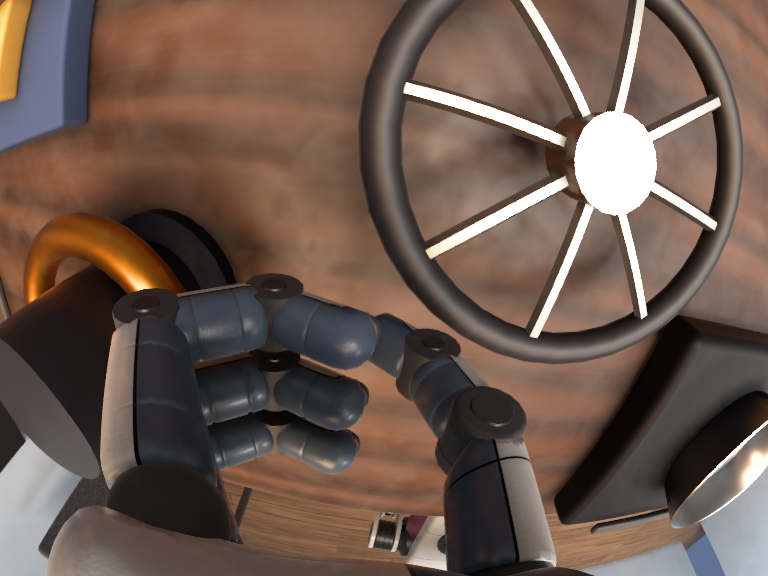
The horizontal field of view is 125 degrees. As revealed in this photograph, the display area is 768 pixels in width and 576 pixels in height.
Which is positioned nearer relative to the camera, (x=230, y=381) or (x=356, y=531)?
(x=230, y=381)

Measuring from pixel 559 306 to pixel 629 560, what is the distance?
13.052ft

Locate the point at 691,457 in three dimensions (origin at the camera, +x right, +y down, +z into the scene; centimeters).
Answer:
(26.3, 14.5, 19.3)

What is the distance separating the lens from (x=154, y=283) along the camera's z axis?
0.120 m

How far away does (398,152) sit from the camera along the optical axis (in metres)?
0.120

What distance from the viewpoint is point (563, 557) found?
1915mm

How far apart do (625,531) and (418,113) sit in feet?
10.360

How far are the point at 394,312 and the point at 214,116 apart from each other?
0.506ft

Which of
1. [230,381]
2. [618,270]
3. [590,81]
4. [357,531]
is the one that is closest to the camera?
[230,381]

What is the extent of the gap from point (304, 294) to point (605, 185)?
0.369 feet

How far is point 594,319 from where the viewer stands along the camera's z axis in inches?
8.04

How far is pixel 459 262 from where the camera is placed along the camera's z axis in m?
0.193

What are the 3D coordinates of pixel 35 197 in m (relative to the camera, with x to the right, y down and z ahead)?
(-0.286, -0.074, 0.180)

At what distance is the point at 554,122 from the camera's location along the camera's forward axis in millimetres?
157

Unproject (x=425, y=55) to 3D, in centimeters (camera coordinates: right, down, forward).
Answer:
(2.1, -11.5, 14.7)

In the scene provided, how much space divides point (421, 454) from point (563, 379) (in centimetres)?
12.6

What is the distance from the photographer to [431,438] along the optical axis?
0.829ft

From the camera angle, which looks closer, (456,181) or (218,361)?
(218,361)

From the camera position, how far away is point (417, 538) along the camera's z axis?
2.368 feet

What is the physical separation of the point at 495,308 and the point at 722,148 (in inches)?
6.38

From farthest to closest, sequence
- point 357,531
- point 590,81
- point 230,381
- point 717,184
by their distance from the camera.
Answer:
point 357,531, point 590,81, point 717,184, point 230,381

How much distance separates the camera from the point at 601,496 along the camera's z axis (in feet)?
0.767

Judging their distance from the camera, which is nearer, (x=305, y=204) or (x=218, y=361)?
(x=218, y=361)
